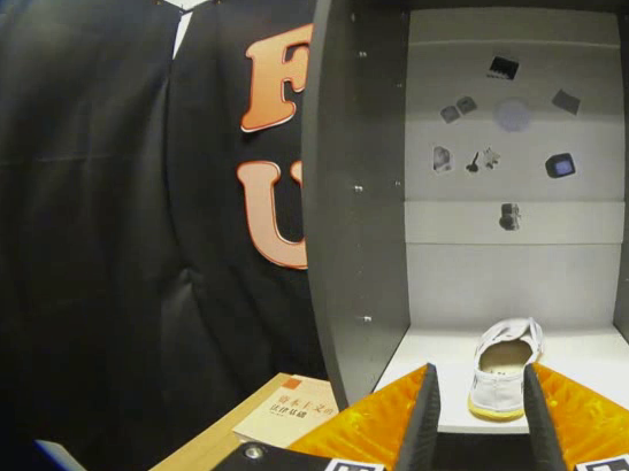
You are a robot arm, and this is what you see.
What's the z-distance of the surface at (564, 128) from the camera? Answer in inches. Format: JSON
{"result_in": 17.7}
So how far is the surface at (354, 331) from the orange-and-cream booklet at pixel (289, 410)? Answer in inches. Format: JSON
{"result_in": 15.6}
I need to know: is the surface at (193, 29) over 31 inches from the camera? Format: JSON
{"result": true}
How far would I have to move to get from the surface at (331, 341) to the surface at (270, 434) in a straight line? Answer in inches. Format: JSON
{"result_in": 15.6}
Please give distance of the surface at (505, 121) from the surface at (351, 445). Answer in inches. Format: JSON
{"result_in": 21.9}
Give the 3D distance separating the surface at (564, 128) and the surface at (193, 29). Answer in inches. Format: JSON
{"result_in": 45.1}
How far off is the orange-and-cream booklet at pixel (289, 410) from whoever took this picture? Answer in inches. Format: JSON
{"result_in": 26.0}
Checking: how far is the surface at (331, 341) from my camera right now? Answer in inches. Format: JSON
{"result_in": 13.2}
